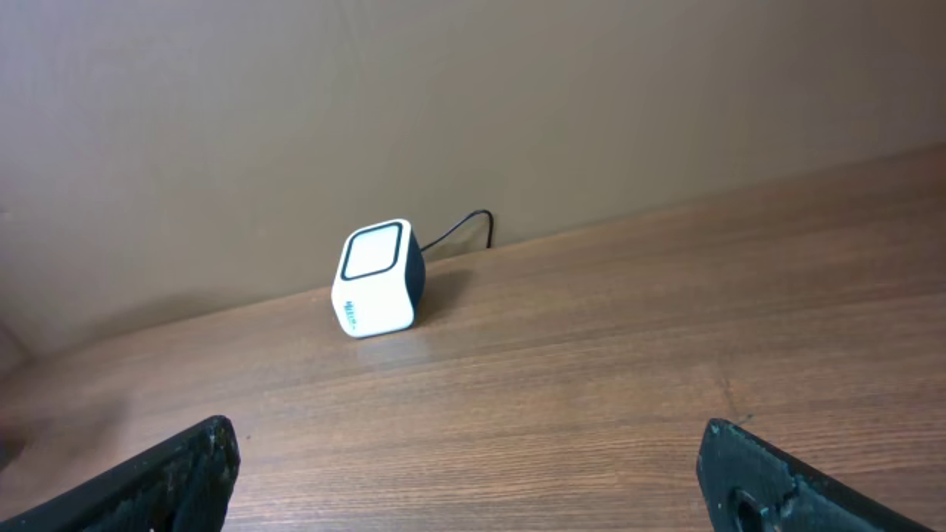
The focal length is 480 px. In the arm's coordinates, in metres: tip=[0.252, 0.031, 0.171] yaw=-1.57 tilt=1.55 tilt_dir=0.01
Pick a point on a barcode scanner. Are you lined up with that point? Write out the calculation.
Barcode scanner: pixel (379, 278)
Spot straight below the gripper: below the image
Gap right in the image ≈ -0.143 m
Gap up in the image ≈ 0.384 m
Image right, in the arm's axes = (cos(yaw), sin(yaw)) = (cos(-1.57), sin(-1.57)) = (0.001, -1.000)
Image up, in the arm's axes = (-sin(yaw), cos(yaw)) = (1.000, 0.001)
Move = gap right * image right + gap up * image up = -0.143 * (0.001, -1.000) + 0.384 * (1.000, 0.001) = (0.384, 0.143) m
Target = tip + move = (0.252, 0.031) + (0.384, 0.143) = (0.636, 0.174) m
Distance to move = sqrt(0.384^2 + 0.143^2) = 0.410 m
Lined up (within 0.02 m)? 0.410 >= 0.02, so no
